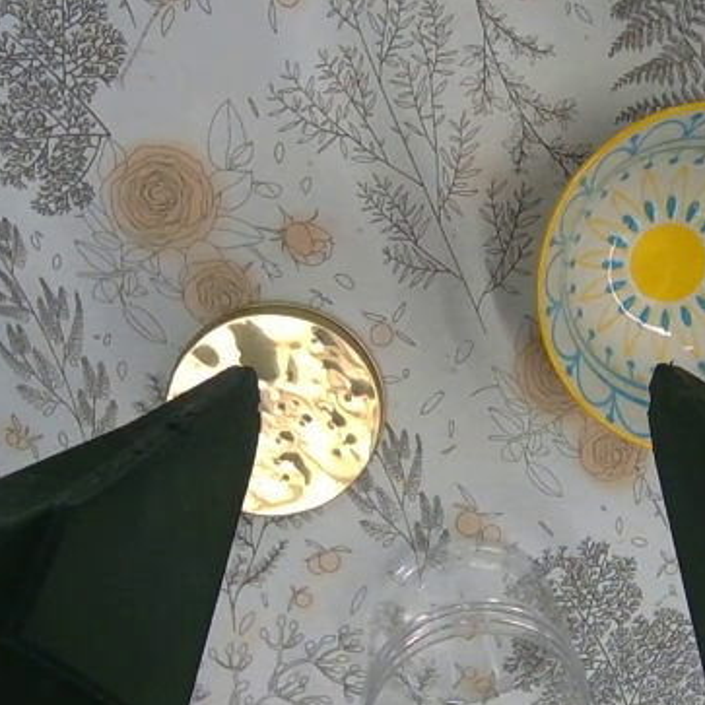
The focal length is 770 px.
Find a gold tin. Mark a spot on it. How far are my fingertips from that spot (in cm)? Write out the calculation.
Where the fingertips would meet: pixel (453, 384), depth ≈ 14.9 cm
Gold tin: pixel (319, 379), depth ≈ 29.2 cm
Forward = object depth - fingertip depth = 29.2 - 14.9 = 14.3 cm
Right of the fingertips ≈ -5.3 cm
Down from the fingertips ≈ 1.6 cm
Distance = sqrt(forward^2 + right^2 + down^2) = sqrt(14.3^2 + (-5.3)^2 + 1.6^2) = 15.3 cm
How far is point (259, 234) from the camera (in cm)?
29.2
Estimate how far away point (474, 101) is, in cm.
29.1
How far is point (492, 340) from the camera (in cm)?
30.8
